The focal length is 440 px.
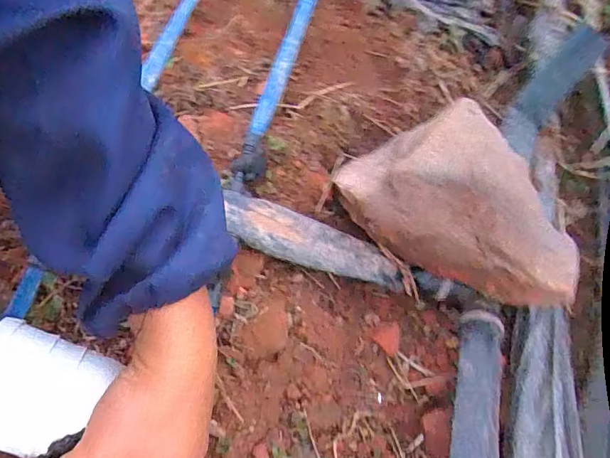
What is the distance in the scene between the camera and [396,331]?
0.615 meters

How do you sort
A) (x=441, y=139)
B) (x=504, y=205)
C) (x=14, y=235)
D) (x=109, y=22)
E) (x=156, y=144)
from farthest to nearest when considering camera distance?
(x=441, y=139)
(x=504, y=205)
(x=14, y=235)
(x=156, y=144)
(x=109, y=22)

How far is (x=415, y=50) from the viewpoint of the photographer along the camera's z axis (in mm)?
768

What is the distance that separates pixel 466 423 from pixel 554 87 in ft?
1.793

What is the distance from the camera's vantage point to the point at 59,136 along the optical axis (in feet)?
0.725

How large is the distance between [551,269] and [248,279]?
351mm

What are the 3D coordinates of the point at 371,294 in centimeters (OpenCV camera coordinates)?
(9.7, 9.6, 64.8)

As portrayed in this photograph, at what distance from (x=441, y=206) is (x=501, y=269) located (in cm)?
10.3

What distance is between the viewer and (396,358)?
1.991ft

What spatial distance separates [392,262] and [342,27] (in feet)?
1.404

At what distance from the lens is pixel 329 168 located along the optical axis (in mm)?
651

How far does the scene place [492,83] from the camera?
0.870m

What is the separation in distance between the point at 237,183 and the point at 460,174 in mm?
294

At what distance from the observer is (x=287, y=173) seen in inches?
23.56

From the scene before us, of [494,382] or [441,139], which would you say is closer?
[494,382]

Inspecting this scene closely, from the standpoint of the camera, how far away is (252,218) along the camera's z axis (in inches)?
20.61

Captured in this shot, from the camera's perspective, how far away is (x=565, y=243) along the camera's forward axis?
0.537m

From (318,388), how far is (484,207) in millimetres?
306

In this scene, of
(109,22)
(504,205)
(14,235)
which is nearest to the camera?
(109,22)

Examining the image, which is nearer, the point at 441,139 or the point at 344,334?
the point at 344,334

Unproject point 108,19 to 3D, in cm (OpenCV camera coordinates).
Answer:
(-9.3, -9.9, 20.9)

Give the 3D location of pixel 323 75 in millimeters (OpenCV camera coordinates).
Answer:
(30, -245, 709)

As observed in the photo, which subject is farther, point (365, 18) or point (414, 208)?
point (365, 18)
